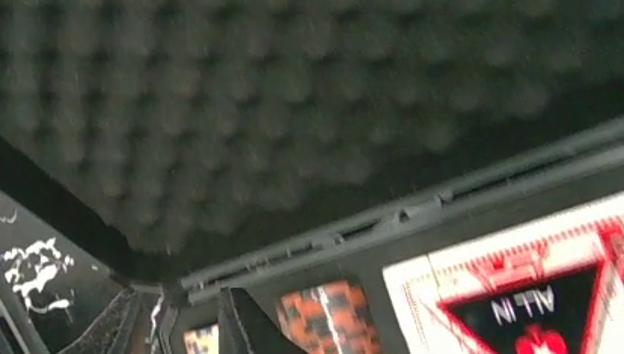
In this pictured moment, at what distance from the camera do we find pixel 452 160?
0.26m

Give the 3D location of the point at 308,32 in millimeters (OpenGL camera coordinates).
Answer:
(-2, 53, -246)

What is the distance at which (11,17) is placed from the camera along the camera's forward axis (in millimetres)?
228

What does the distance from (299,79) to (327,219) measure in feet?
0.19

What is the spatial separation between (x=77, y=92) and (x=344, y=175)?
0.11 meters

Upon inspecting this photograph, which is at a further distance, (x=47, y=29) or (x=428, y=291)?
(x=428, y=291)

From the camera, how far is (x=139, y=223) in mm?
305

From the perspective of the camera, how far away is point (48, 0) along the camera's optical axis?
22.7cm

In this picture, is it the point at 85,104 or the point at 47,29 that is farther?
the point at 85,104

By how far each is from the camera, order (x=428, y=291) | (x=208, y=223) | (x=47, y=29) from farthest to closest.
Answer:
1. (x=208, y=223)
2. (x=428, y=291)
3. (x=47, y=29)

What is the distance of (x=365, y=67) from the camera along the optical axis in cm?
25.5

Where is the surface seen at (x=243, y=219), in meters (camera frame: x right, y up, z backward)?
(-0.031, -0.019, -0.294)

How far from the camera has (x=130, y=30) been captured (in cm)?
24.2

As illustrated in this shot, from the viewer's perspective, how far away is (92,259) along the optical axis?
0.29 metres

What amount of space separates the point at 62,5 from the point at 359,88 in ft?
0.38

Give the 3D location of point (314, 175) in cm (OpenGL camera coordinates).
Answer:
(0.0, 0.0, -27.8)

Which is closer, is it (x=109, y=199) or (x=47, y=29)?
(x=47, y=29)

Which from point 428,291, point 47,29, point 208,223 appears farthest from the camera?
point 208,223

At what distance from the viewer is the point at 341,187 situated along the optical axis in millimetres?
275

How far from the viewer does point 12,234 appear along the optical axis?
17.11 inches

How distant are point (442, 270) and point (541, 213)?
0.04 m

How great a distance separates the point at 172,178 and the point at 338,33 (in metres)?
0.10

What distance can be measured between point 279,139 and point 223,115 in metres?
0.03
